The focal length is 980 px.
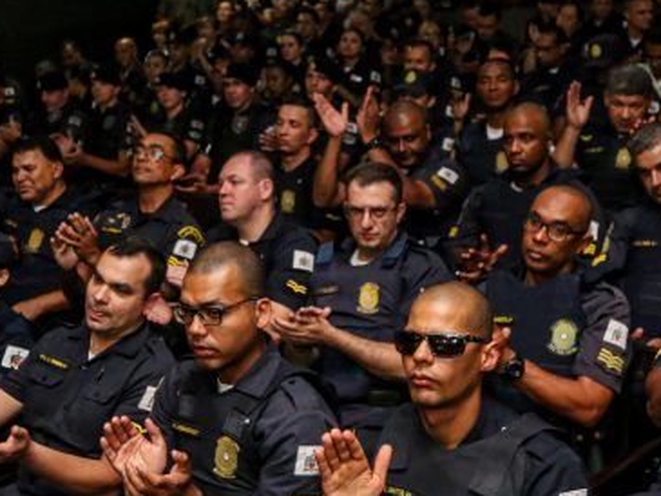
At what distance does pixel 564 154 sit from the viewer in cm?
426

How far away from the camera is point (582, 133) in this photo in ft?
15.8

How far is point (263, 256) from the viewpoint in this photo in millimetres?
3560

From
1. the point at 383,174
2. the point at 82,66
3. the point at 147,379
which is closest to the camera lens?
the point at 147,379

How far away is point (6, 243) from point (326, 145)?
183 cm

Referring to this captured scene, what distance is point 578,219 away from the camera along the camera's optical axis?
2.82 m

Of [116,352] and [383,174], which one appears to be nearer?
[116,352]

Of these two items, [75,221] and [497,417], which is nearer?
[497,417]

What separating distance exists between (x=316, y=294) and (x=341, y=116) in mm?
1248

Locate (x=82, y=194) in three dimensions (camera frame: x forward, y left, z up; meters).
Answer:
(4.68, 1.19, 0.26)

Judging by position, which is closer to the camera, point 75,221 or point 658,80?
point 75,221

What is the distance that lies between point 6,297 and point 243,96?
2.38 m

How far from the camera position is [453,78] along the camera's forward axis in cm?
608

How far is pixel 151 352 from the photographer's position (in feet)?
8.97

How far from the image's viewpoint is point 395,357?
2925 millimetres

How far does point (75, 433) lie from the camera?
265 centimetres

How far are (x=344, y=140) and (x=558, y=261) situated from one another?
259 cm

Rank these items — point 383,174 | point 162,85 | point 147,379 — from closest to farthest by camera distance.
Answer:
point 147,379
point 383,174
point 162,85

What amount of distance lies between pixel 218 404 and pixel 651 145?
1823 mm

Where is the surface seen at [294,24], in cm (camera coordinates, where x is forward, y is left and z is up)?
(877, 33, 201)

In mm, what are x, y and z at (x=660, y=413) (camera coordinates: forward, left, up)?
(2480, -825, -414)

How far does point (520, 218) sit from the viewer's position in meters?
3.72

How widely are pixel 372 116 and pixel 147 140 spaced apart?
128 cm
